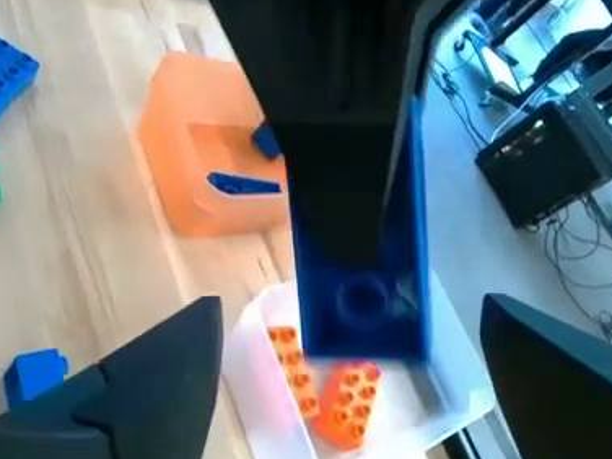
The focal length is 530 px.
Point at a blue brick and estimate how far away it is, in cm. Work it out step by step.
Location: (39, 368)
Opposite edges: (3, 386), (66, 360)
Span in the image = sqrt((66 - 3)^2 + (386 - 360)^2) = 68 px
True span ≈ 3.3 cm
Distance = focal length * true span / span in the image = 530 * 3.3 / 68 = 25.7 cm
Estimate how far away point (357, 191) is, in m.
0.111
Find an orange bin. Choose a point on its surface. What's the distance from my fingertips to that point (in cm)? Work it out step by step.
Where the fingertips would meet: pixel (360, 316), depth ≈ 10.9 cm
Orange bin: pixel (202, 113), depth ≈ 44.4 cm
Forward = object depth - fingertip depth = 44.4 - 10.9 = 33.5 cm
Right of the fingertips ≈ -10.0 cm
Down from the fingertips ≈ -11.4 cm
Straight-line distance = sqrt(forward^2 + right^2 + down^2) = sqrt(33.5^2 + (-10.0)^2 + (-11.4)^2) = 36.8 cm
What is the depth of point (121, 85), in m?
0.424
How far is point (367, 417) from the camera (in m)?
0.377
